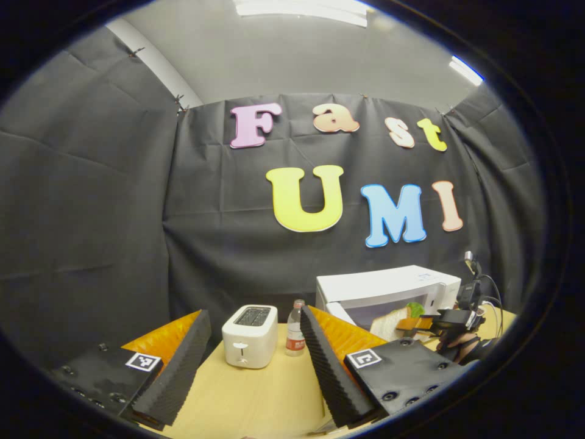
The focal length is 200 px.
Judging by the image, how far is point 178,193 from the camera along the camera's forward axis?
0.807 meters

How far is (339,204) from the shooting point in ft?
2.804

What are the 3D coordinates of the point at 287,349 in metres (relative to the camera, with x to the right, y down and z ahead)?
(0.011, 0.480, 0.506)

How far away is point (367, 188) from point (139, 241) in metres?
1.038

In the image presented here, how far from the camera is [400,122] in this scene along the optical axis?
995mm

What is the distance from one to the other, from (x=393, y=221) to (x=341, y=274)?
392 mm

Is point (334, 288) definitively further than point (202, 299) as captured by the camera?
No

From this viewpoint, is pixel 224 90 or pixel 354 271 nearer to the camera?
pixel 354 271

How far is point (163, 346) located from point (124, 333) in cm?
70.2

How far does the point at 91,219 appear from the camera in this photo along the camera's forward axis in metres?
0.368

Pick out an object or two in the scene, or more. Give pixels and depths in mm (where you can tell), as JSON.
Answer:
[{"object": "small bottle", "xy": [295, 337], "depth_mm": 500}, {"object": "sandwich", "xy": [387, 324]}, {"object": "microwave", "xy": [387, 286], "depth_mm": 499}, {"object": "white toaster", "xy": [250, 335], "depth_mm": 410}]

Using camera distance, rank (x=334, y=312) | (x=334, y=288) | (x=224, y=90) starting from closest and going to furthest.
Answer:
(x=334, y=312) → (x=334, y=288) → (x=224, y=90)

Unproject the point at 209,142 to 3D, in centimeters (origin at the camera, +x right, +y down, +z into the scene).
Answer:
(-42.3, -47.2, 89.6)

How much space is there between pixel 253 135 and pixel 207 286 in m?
0.898

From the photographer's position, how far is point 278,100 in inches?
39.67

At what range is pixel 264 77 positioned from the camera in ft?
5.719

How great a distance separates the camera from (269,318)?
51.6 centimetres

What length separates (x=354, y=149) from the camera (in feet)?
3.066
